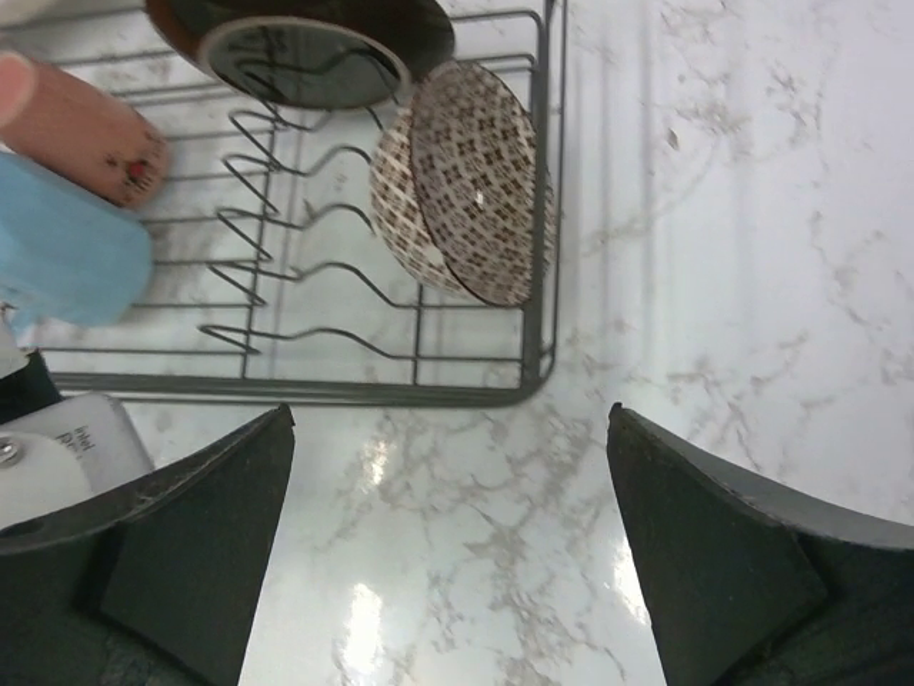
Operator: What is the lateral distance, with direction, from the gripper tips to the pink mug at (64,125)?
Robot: It's 21.8 centimeters left.
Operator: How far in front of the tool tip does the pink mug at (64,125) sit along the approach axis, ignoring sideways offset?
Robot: Approximately 21.9 centimeters.
